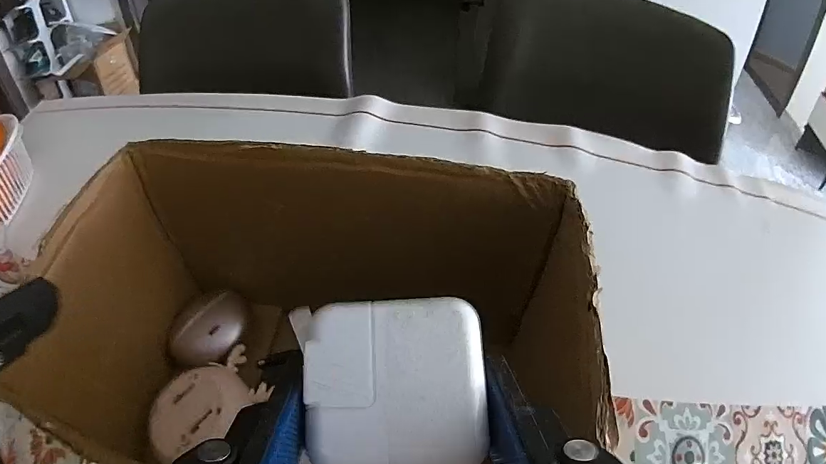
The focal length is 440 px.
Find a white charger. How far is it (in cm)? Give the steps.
Position in the image: (394, 395)
Edge pixels: (303, 395), (484, 381)
Span in pixels = sqrt((484 - 303)^2 + (395 - 381)^2) = 182 px
Physical span ≈ 4.2 cm
Depth = focal length * physical span / span in pixels = 440 * 4.2 / 182 = 10.2 cm
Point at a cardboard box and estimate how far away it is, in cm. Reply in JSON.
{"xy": [288, 228], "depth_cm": 23.1}
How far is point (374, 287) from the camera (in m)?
0.258
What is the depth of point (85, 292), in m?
0.189
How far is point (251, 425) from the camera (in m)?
0.085
